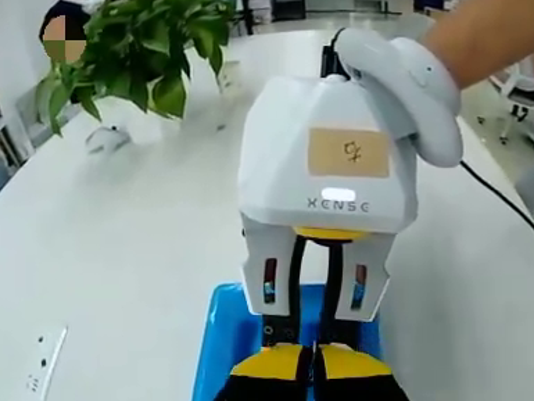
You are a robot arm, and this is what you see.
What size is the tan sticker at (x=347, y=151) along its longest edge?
2.5 cm.

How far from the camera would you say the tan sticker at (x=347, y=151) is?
8.7 cm.

